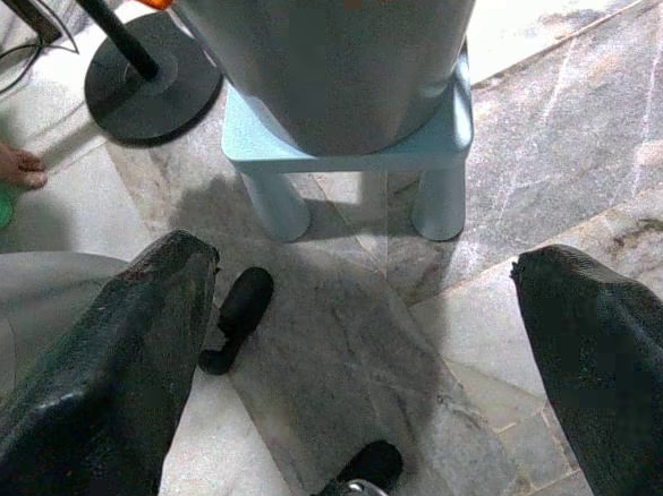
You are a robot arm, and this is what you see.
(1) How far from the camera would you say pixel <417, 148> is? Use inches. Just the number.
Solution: 19.9
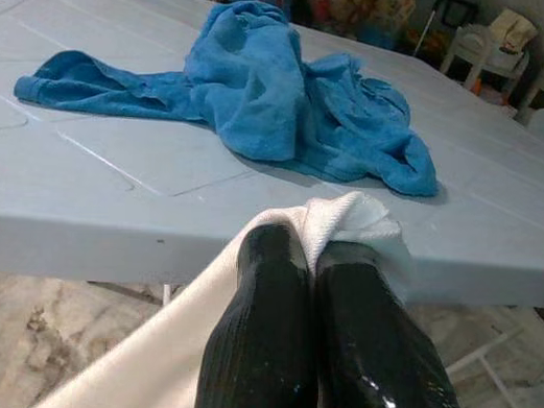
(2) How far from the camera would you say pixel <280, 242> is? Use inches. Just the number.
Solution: 3.4
